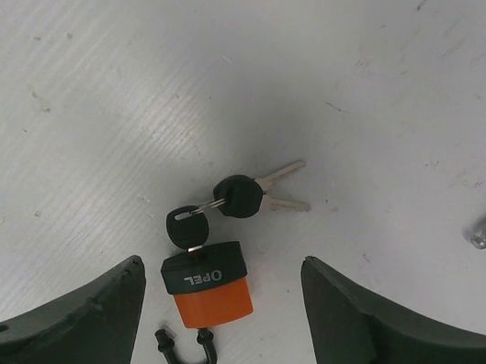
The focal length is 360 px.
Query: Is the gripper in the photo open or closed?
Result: The gripper is open, with a gap between its two dark fingers.
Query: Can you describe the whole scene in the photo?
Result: An orange and black padlock lies on a pale, marked surface with black-headed keys beside it. Two dark gripper fingers reach in from the bottom, and part of a shiny metallic object shows at the right edge.
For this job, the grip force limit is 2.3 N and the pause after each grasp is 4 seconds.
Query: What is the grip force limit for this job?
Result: The grip force limit is 2.3 N.
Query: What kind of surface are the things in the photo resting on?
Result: They are resting on a flat, pale grey surface with small marks and scuffs.
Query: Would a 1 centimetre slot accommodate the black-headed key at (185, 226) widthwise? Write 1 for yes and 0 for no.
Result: 0
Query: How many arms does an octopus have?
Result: Eight arms
